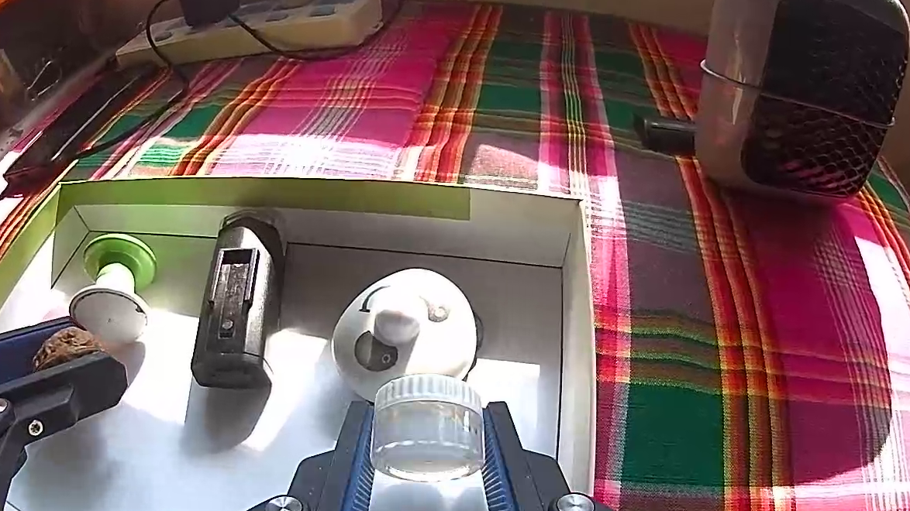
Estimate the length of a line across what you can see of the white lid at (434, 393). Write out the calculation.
Real size ≈ 2.4 cm
Endpoints: (377, 392), (478, 394)
Size in pixels = √((478 − 377)² + (394 − 392)²) = 101 px
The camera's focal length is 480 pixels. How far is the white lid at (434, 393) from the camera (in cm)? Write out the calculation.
Depth = focal length × real size / size in pixels = 480 × 2.4 / 101 = 11.4 cm
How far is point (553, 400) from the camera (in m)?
0.14
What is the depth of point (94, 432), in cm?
14.3
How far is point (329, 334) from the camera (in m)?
0.16
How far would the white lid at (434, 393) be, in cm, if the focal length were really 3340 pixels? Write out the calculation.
Depth = focal length × real size / size in pixels = 3340 × 2.4 / 101 = 79.4 cm
